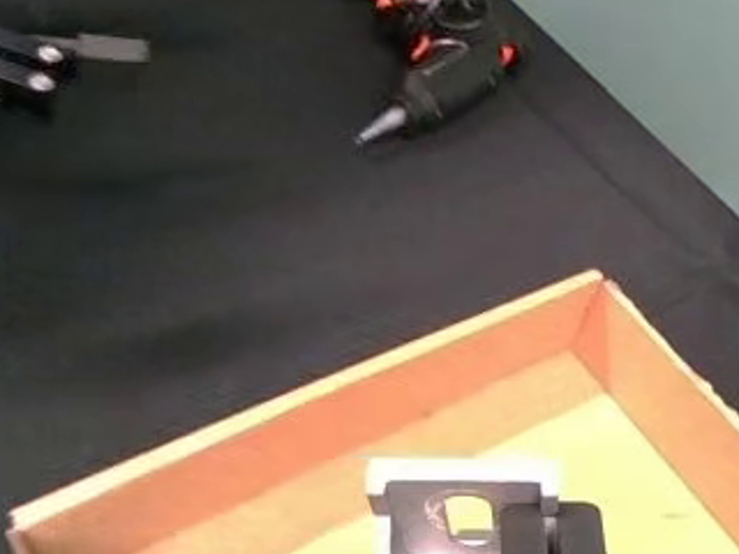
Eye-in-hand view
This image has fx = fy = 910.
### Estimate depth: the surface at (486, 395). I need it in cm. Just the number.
32.8

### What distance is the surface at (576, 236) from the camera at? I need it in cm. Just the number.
39.5

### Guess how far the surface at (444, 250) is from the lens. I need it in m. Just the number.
0.377

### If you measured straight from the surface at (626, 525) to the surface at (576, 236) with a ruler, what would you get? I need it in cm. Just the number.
13.6

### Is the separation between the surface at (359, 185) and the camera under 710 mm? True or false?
True.

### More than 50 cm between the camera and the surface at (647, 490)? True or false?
False.

